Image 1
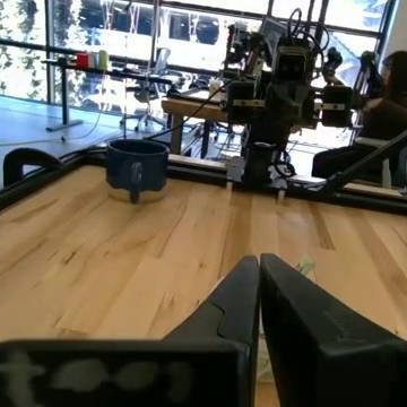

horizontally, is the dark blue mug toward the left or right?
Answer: left
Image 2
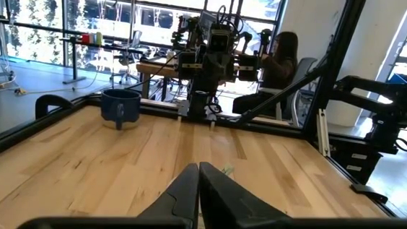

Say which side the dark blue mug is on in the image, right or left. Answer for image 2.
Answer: left
